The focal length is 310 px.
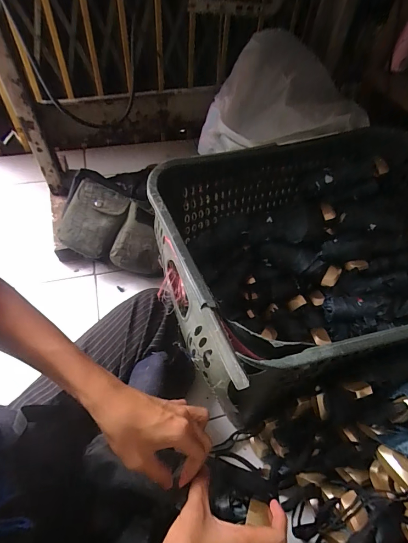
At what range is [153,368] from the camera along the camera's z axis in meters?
0.512

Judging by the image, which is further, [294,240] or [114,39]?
[114,39]

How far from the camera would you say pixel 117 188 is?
2.493 ft

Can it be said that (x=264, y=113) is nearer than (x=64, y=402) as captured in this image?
No

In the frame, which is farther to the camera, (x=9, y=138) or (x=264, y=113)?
(x=9, y=138)

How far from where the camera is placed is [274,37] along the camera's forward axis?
740 millimetres

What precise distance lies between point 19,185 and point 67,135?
24.5cm

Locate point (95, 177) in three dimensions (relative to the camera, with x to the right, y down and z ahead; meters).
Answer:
(-0.254, -0.219, 0.749)

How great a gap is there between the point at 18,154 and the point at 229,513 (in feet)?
3.725

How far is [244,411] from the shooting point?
19.54 inches

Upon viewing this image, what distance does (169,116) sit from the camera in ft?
2.942

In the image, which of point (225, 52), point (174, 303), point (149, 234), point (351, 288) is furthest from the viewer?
point (225, 52)

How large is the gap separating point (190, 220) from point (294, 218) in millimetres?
204

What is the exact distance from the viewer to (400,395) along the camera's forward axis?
0.351 metres

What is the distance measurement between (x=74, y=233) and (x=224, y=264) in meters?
0.352

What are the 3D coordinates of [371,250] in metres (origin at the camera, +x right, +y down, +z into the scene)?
(0.313, -0.039, 0.577)

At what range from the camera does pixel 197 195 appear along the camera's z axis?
1.903 feet

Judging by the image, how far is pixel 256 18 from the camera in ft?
2.698

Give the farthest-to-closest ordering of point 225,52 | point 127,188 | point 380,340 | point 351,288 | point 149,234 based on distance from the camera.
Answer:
point 225,52 > point 127,188 > point 149,234 > point 351,288 > point 380,340

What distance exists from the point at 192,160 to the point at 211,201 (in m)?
0.101

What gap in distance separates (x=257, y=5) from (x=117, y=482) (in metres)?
0.990

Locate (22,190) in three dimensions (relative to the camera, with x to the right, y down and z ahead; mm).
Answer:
(-553, -249, 981)

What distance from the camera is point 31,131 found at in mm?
718
